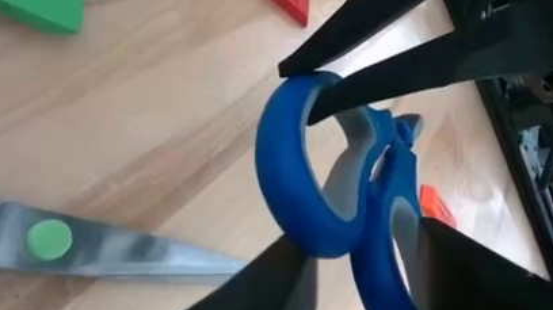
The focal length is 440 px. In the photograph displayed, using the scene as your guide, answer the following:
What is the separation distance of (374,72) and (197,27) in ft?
0.340

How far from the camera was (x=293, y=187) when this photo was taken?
3.08 inches

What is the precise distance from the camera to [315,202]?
7.9cm

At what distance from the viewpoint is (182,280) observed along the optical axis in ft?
0.492

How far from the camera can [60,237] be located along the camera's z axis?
0.397 feet

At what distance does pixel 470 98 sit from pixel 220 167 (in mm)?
378

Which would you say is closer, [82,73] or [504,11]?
[504,11]

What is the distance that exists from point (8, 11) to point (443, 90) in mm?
354

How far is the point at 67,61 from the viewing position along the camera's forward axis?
140 millimetres

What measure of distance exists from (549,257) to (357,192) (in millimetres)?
579

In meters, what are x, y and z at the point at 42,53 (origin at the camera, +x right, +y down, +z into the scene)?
(-0.067, -0.029, 0.135)

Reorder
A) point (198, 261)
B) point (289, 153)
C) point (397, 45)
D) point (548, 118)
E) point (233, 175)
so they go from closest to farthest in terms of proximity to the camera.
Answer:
1. point (289, 153)
2. point (198, 261)
3. point (233, 175)
4. point (397, 45)
5. point (548, 118)

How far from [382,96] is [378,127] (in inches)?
0.92

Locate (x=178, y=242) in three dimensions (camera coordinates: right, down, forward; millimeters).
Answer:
(-32, 29, 150)

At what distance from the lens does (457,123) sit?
40.5 cm

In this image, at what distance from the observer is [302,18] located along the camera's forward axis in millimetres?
238

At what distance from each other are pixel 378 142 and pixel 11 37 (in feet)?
0.349

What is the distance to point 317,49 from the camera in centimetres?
10.4

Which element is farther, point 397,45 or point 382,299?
point 397,45

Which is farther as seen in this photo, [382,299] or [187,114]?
[187,114]

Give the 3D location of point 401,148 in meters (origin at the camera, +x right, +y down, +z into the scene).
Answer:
(0.039, -0.002, 0.132)

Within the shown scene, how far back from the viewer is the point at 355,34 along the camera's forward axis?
100 mm

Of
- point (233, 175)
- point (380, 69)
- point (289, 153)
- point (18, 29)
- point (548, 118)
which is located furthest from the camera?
point (548, 118)
